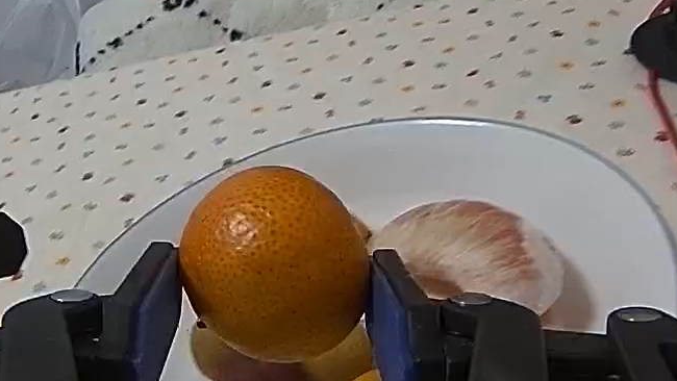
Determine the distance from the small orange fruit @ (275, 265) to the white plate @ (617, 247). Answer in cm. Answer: About 15.5 centimeters.
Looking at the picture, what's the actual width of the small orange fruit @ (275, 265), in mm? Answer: About 34 millimeters.
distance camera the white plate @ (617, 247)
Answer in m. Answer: About 0.229 meters.
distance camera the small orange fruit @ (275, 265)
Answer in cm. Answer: About 12.2 centimeters.
